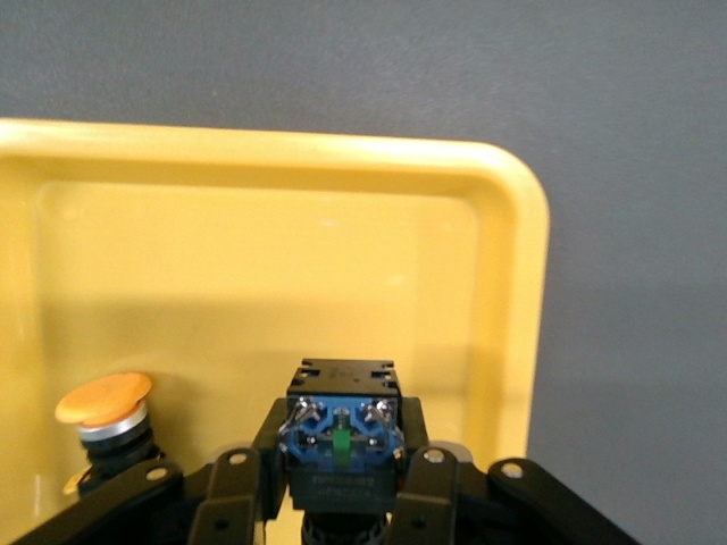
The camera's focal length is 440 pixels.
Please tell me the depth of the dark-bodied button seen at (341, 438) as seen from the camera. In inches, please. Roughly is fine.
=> Approximately 5 in.
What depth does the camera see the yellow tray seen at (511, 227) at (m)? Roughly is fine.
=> Estimated at 0.21 m.
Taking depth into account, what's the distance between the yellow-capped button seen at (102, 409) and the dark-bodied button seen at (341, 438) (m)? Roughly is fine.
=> Close to 0.13 m.
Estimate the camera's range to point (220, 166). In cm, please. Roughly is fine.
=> Somewhere near 20 cm.
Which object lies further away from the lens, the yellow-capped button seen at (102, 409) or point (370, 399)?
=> Probably the yellow-capped button seen at (102, 409).
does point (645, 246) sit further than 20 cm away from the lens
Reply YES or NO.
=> YES
